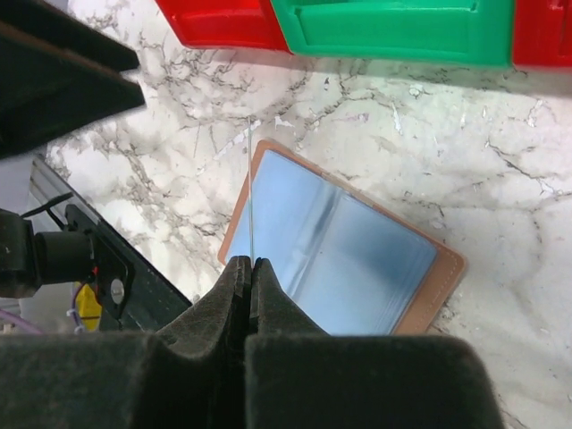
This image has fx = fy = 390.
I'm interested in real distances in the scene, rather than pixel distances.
How far is pixel (143, 273) away from pixel (186, 295)?
The distance is about 8 centimetres.

Please report the distance between the lens and pixel (248, 247).
Close to 29 centimetres.

how far between pixel (13, 248) and pixel (476, 269)
That's roughly 41 centimetres.

